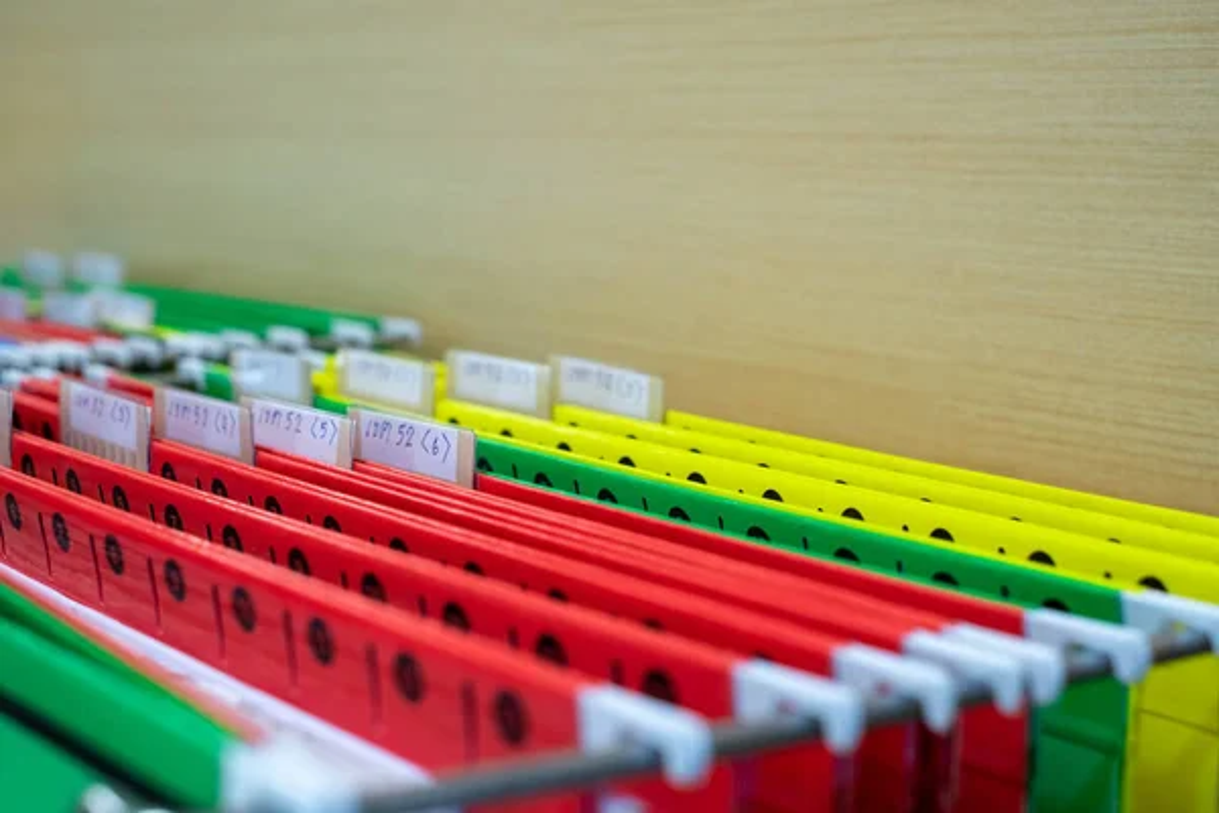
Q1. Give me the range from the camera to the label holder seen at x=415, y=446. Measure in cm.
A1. 60.8 cm

